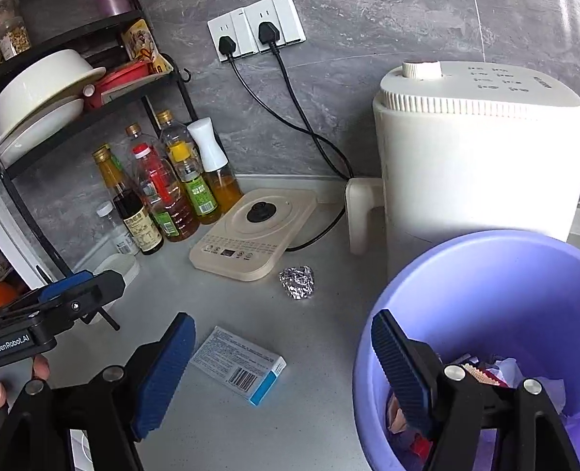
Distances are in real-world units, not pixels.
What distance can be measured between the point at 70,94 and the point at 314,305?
0.496m

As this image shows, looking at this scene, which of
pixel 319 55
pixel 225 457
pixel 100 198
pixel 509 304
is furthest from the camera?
pixel 100 198

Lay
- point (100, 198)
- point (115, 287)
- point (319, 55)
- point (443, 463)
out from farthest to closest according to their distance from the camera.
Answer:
point (100, 198) → point (319, 55) → point (115, 287) → point (443, 463)

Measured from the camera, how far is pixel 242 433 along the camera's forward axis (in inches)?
10.58

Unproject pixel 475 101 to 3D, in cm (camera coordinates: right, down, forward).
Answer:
(12.1, -8.7, 15.2)

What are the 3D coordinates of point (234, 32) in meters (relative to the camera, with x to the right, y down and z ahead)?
(-0.092, -0.346, 0.416)

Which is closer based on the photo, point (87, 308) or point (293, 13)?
point (87, 308)

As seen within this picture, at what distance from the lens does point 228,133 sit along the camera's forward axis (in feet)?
1.942

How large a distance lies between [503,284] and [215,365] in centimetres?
31.1

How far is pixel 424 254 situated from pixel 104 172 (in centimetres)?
56.3

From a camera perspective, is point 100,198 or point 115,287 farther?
point 100,198

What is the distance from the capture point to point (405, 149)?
20.5 centimetres

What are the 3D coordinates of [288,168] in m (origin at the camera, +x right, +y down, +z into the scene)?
(-0.004, -0.132, 0.583)

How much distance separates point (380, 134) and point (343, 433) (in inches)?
11.11

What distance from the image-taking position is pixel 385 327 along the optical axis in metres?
0.102

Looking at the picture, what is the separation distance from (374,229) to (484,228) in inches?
7.56

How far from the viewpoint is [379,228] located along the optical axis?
0.386 m

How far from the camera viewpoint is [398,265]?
29.7 cm

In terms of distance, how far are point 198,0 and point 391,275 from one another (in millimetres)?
560

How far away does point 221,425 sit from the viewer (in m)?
0.281

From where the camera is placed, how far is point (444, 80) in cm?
20.5

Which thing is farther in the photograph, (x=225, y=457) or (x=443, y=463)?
(x=225, y=457)

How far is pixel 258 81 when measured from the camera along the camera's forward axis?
478 mm
